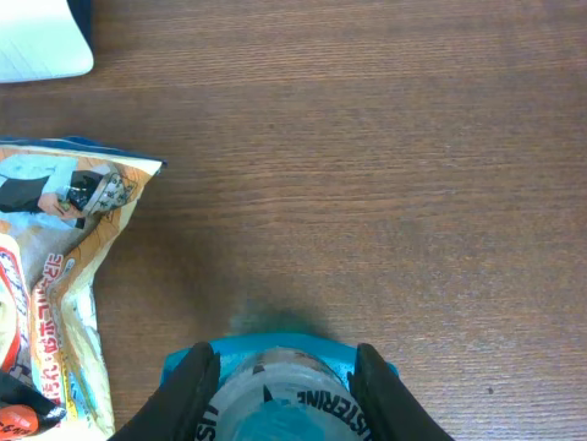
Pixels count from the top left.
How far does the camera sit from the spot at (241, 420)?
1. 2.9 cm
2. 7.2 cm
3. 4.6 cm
2.
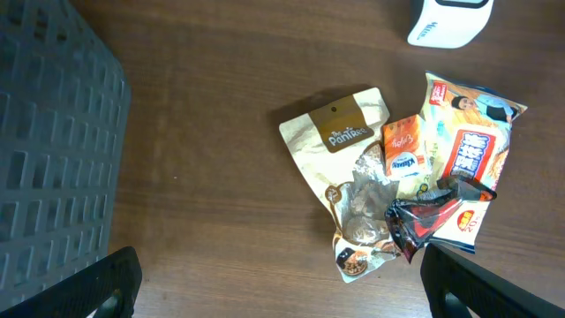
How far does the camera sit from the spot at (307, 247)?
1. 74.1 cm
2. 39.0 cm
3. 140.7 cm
2.
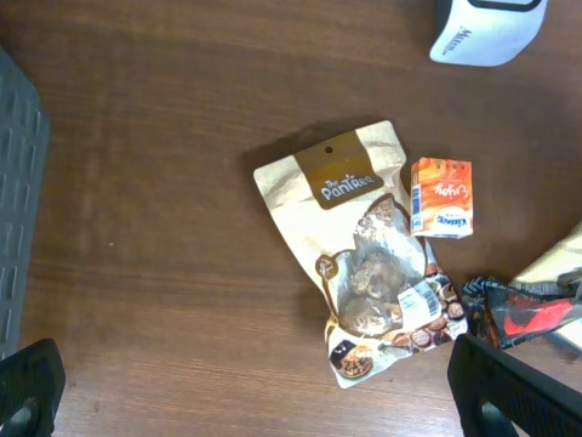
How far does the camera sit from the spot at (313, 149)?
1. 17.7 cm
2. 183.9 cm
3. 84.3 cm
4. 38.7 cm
4.
